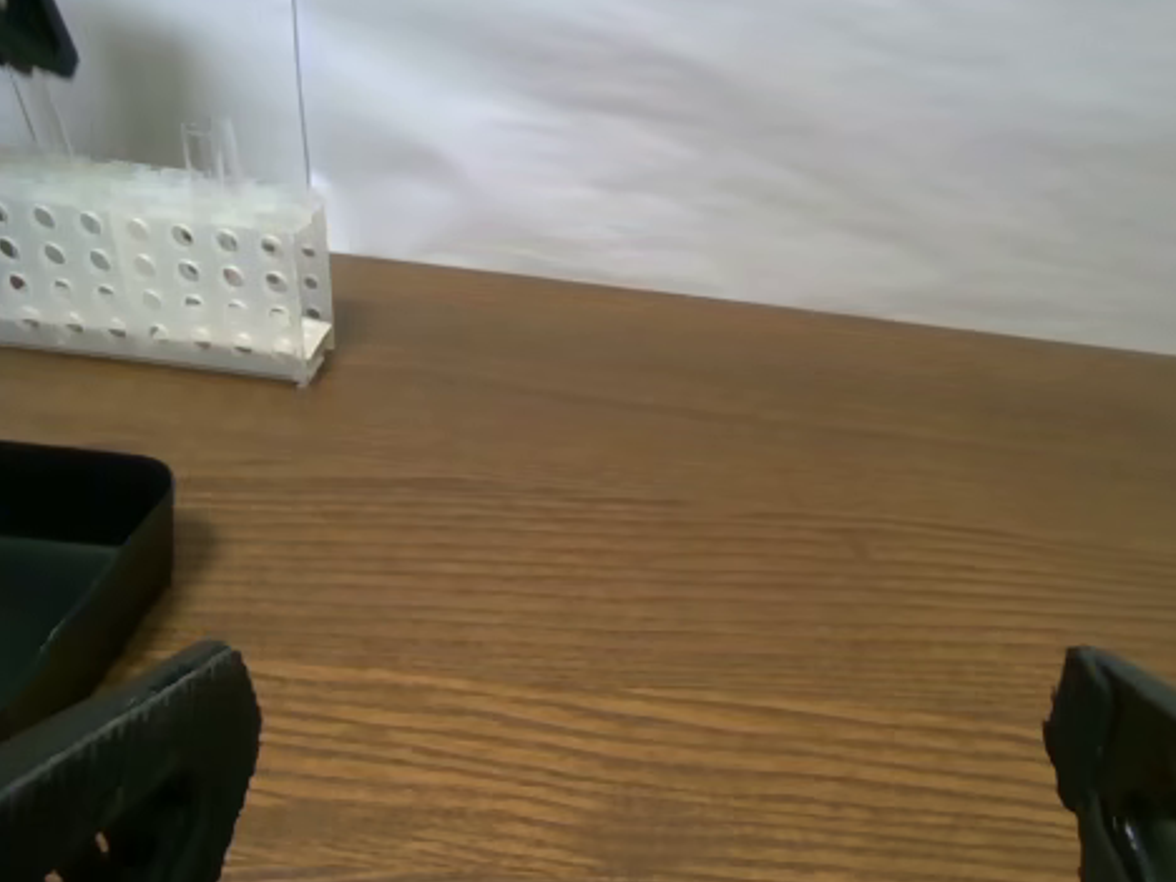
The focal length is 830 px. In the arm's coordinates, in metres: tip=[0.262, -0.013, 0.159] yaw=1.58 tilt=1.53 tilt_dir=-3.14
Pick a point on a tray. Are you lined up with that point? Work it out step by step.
Tray: at (101, 473)
Where the gripper would land if lowered vertically: below the image
Error right in the image: about -0.201 m
Error up in the image: about 0.193 m
Image right, in the arm's axes = (cos(yaw), sin(yaw)) = (cos(1.58), sin(1.58)) = (-0.009, 1.000)
Image up, in the arm's axes = (-sin(yaw), cos(yaw)) = (-1.000, -0.009)
Move = error right * image right + error up * image up = -0.201 * (-0.009, 1.000) + 0.193 * (-1.000, -0.009) = (-0.191, -0.203) m
New position = tip + move = (0.262, -0.013) + (-0.191, -0.203) = (0.071, -0.216) m
Length of the move = sqrt((-0.191)^2 + (-0.203)^2) = 0.279 m
Lined up (within 0.02 m)? 0.279 >= 0.02, so no
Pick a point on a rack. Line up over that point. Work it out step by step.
Rack: at (126, 260)
Where the gripper would land if lowered vertically: below the image
Error right in the image: about -0.261 m
Error up in the image: about 0.330 m
Image right, in the arm's axes = (cos(yaw), sin(yaw)) = (cos(1.58), sin(1.58)) = (-0.009, 1.000)
Image up, in the arm's axes = (-sin(yaw), cos(yaw)) = (-1.000, -0.009)
Move = error right * image right + error up * image up = -0.261 * (-0.009, 1.000) + 0.330 * (-1.000, -0.009) = (-0.328, -0.264) m
New position = tip + move = (0.262, -0.013) + (-0.328, -0.264) = (-0.066, -0.277) m
Length of the move = sqrt((-0.328)^2 + (-0.264)^2) = 0.421 m
Lined up to begin with (within 0.02 m)? 0.421 >= 0.02, so no
